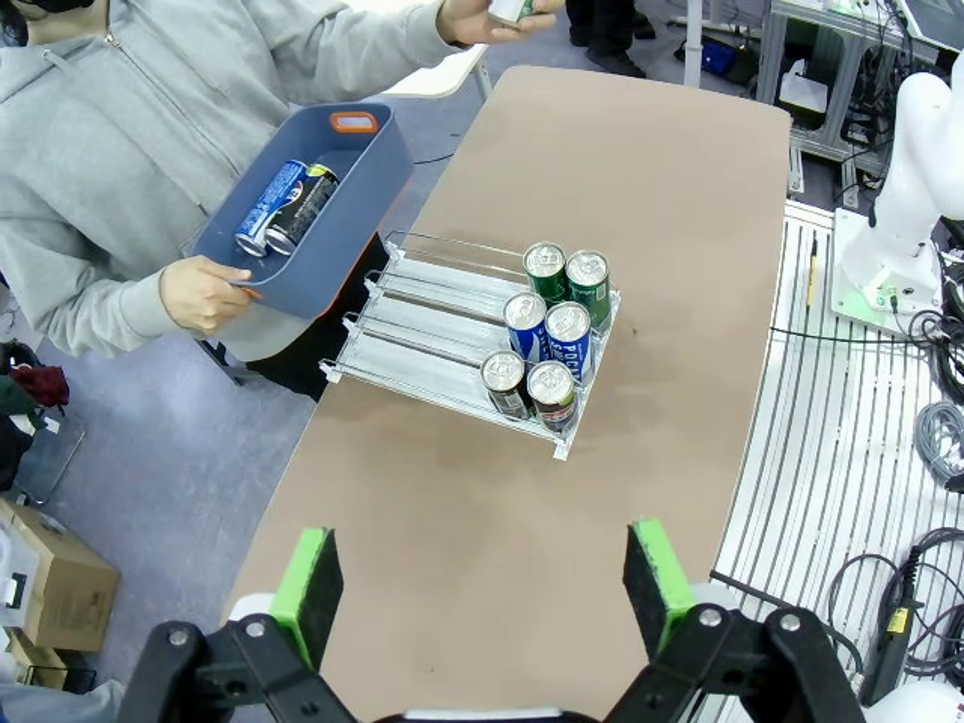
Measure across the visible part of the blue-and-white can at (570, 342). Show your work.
True span: about 4.9 cm
Opposite edges: (550, 344), (591, 341)
Span in pixels = sqrt((591 - 550)^2 + (344 - 341)^2) = 41 px
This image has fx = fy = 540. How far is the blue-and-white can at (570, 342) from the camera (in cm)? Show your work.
Depth = focal length * true span / span in pixels = 540 * 4.9 / 41 = 64.5 cm
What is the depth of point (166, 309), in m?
0.542
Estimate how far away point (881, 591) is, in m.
0.618
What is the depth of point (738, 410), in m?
0.660
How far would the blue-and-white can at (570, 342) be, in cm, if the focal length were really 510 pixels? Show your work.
Depth = focal length * true span / span in pixels = 510 * 4.9 / 41 = 61.0 cm
